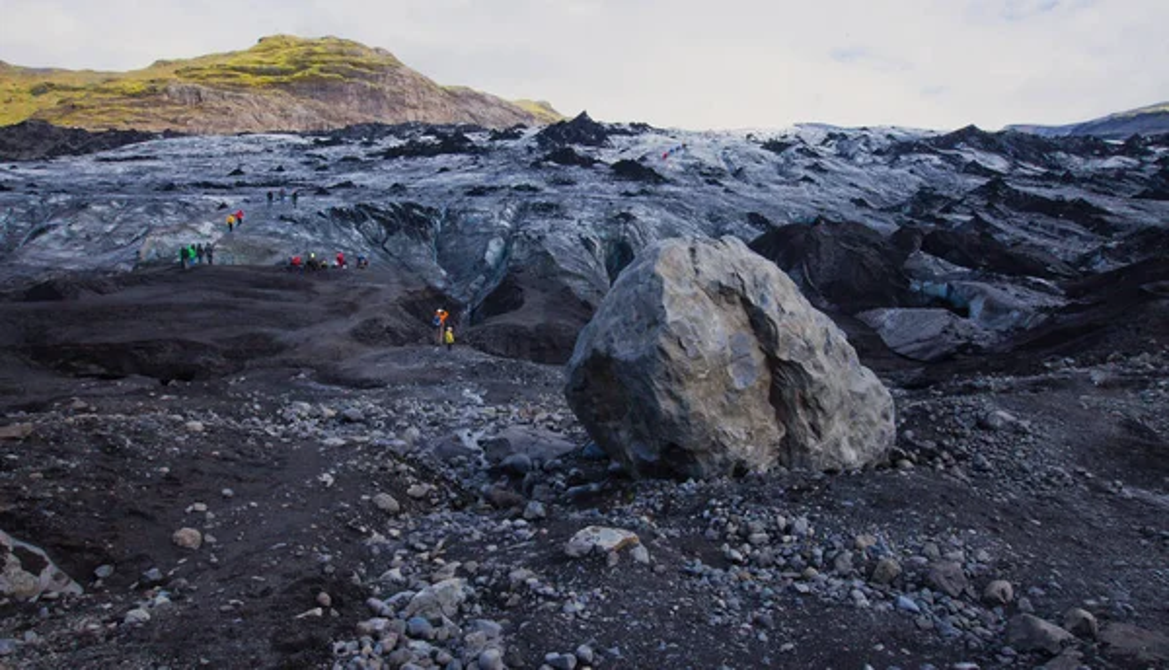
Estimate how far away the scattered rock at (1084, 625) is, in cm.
624.6
